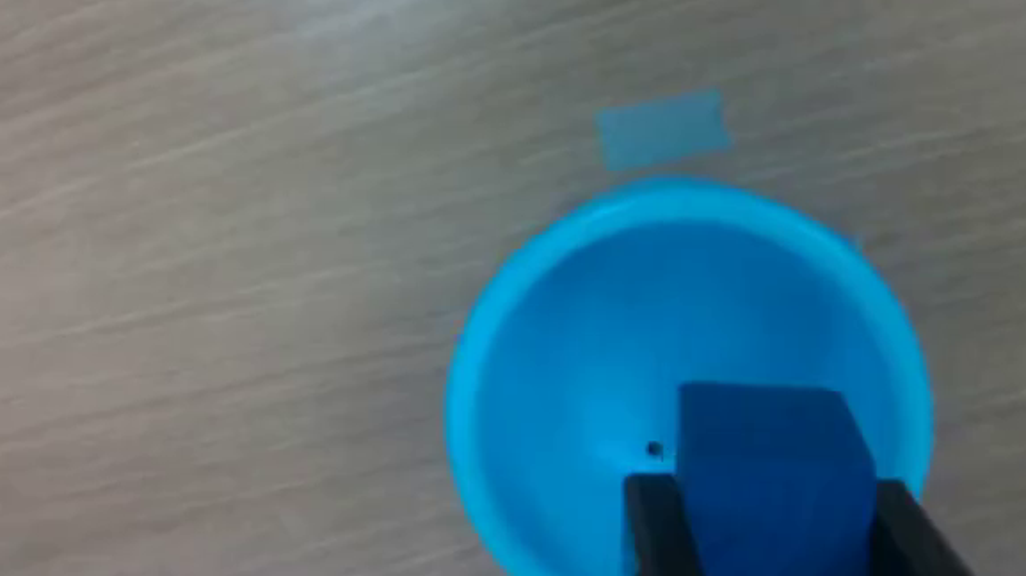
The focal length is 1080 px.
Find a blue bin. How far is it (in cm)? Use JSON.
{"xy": [669, 283], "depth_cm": 29.1}
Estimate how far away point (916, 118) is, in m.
0.28
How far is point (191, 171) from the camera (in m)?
0.30
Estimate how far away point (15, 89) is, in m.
0.30
